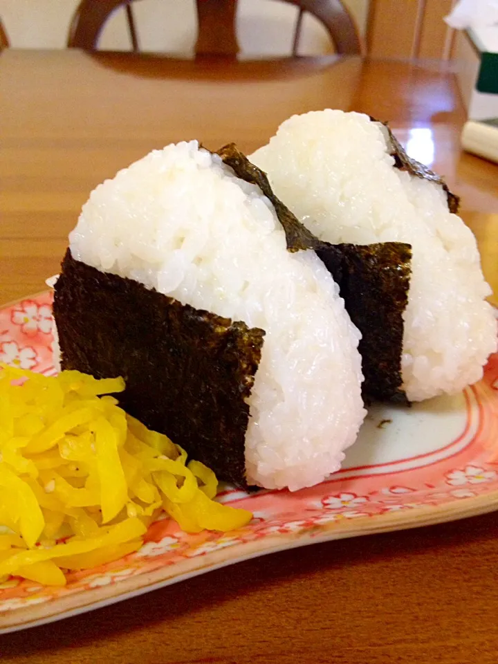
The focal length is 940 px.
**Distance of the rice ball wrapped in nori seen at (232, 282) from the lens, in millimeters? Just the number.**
218

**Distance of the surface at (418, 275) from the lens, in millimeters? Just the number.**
241

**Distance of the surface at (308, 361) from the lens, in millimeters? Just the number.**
219

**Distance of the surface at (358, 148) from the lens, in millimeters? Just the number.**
249

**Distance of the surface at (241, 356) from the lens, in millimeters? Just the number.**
212

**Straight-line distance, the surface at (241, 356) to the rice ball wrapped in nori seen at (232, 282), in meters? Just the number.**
0.018

